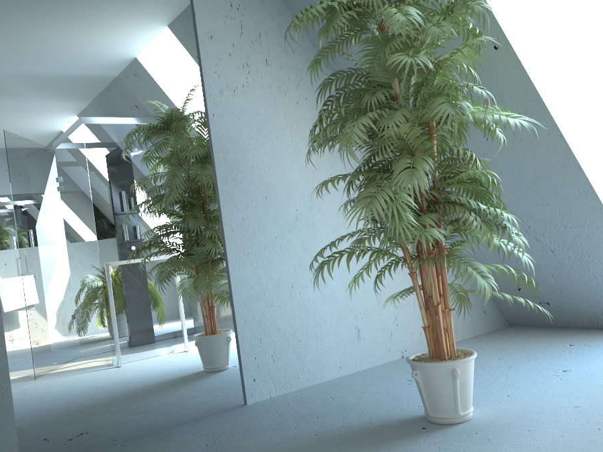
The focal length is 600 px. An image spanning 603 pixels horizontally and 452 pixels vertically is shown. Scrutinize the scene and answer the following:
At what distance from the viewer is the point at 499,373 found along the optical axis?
307cm

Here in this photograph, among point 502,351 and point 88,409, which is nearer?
point 88,409

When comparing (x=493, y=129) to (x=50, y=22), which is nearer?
(x=493, y=129)

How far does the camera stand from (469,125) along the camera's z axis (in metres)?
3.33

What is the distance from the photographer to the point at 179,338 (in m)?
2.94

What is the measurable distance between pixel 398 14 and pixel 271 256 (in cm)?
153

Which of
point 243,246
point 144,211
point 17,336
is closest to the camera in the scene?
point 17,336

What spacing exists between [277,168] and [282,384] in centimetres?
120

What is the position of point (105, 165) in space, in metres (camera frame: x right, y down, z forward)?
(-0.93, -0.29, 2.82)

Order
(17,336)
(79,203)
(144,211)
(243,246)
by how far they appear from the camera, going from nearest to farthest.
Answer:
(17,336), (79,203), (144,211), (243,246)

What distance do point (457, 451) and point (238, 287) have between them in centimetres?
145

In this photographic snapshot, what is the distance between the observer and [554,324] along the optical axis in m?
4.09

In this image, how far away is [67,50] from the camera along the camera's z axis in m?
2.78

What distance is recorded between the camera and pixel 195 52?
10.4 feet

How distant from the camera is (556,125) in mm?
3009

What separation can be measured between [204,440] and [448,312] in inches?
46.8

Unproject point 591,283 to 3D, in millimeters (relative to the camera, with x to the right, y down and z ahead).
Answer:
(1742, 343, 3614)

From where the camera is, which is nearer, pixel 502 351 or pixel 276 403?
pixel 276 403

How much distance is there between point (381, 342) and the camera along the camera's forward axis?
3672mm

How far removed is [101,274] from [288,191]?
115 centimetres

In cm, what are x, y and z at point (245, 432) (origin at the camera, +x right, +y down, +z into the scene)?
(-25, 92, 262)

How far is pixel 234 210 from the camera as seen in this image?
10.4ft

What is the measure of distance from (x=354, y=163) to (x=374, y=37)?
4.66ft
